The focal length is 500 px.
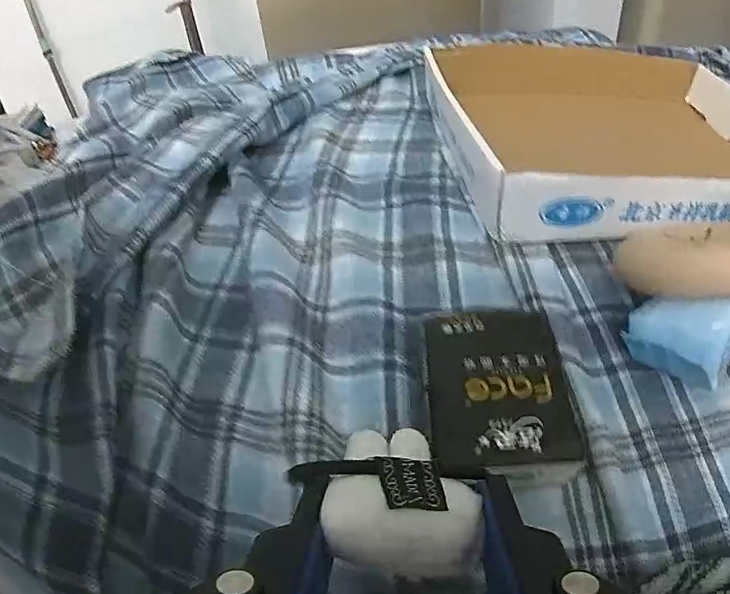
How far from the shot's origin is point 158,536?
144mm

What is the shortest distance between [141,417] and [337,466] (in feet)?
0.33

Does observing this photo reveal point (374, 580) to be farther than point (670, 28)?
No

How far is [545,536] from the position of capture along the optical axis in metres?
0.09

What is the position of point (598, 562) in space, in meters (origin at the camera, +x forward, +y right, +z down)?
(0.130, 0.074, 0.083)

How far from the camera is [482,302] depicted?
21.1cm

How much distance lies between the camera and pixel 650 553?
129 millimetres

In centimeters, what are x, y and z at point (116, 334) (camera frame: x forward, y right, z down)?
(19.8, -10.8, 1.3)

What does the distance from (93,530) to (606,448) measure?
0.574ft

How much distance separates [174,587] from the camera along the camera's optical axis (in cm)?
13.4

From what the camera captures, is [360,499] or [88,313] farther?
[88,313]

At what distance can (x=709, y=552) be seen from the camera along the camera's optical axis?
125 millimetres

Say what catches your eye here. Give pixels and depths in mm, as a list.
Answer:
- blue sponge (692,332): 149 mm
- black booklet (497,389): 157 mm
- small white plush toy (399,531): 97 mm
- empty cardboard box (611,136): 303 mm

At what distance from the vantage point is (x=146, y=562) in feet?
0.45

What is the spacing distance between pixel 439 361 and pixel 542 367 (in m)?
0.04

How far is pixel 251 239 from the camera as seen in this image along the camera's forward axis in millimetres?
234

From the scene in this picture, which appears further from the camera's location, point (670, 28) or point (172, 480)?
point (670, 28)

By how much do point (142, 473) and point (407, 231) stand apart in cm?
16.3
